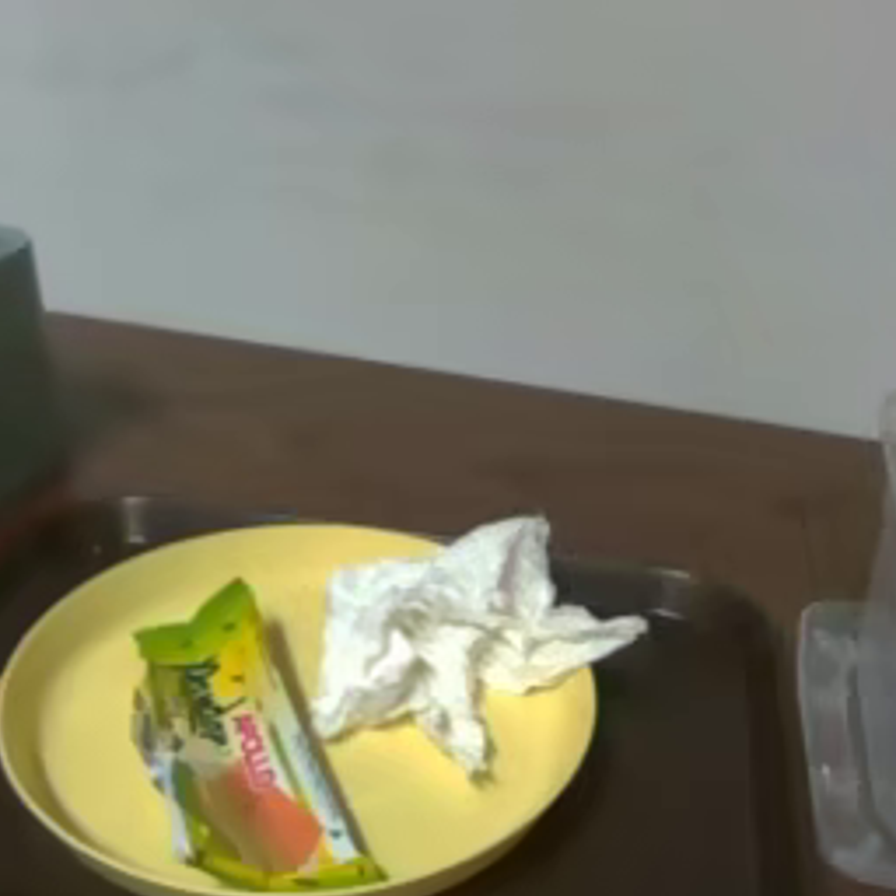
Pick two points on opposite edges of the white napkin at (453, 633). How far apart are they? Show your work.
Actual span ≈ 9.2 cm
Edges: (337, 737), (544, 553)
Apparent span = √((544 - 337)² + (737 - 553)²) = 277 px
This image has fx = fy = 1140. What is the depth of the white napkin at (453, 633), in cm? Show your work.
Depth = focal length · actual span / apparent span = 1140 · 9.2 / 277 = 37.9 cm
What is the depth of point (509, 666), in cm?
37.9
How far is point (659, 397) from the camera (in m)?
0.612
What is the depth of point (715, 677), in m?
0.402
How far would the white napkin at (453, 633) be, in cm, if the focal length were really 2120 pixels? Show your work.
Depth = focal length · actual span / apparent span = 2120 · 9.2 / 277 = 70.4 cm
